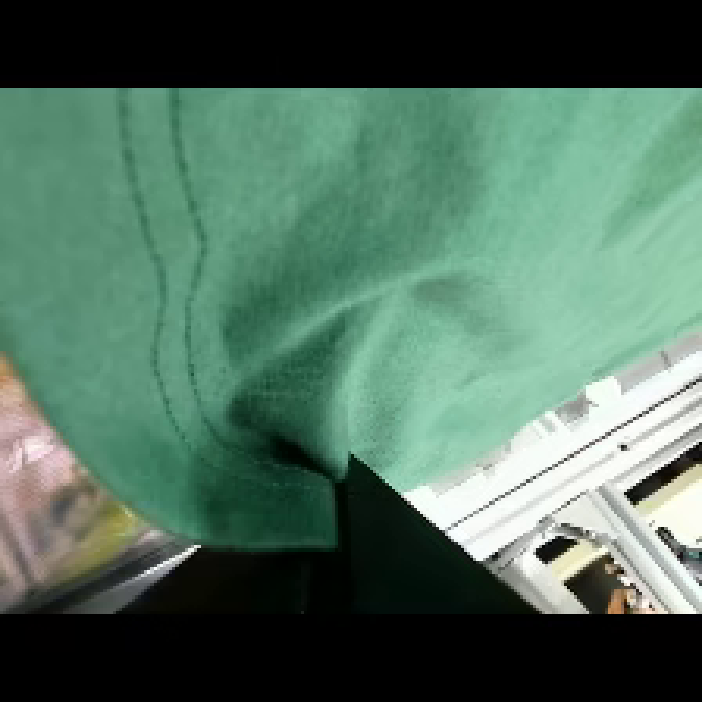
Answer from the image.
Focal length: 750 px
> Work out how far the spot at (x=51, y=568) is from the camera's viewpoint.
141 millimetres
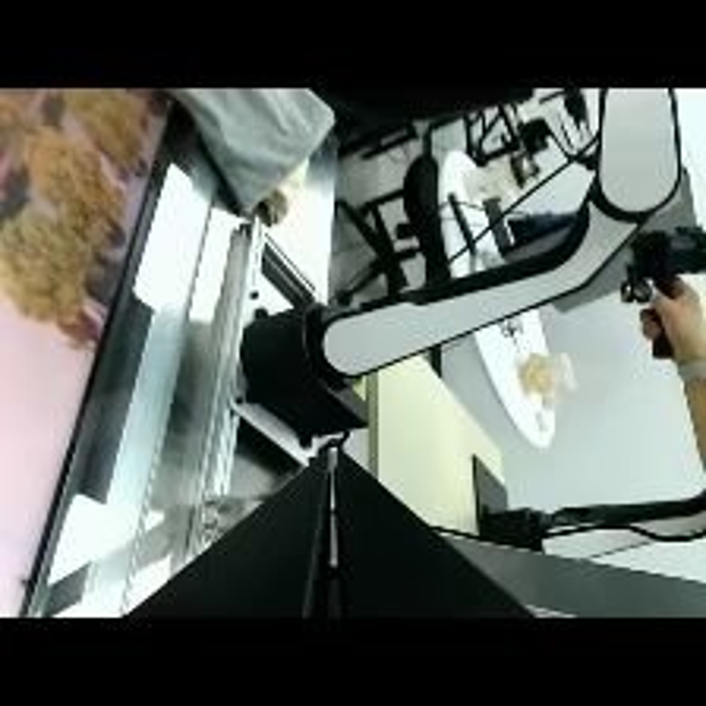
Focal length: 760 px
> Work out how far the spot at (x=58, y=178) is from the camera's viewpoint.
590 millimetres
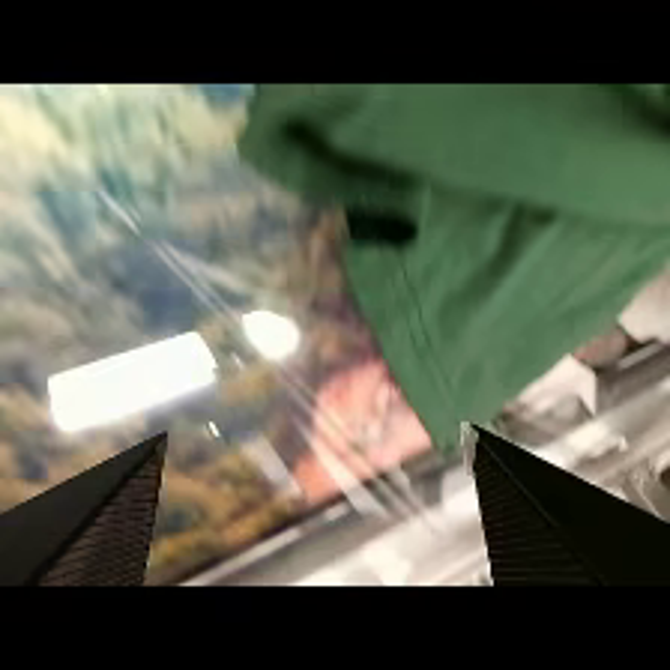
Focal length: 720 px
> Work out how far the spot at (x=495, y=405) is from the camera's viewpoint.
432 millimetres
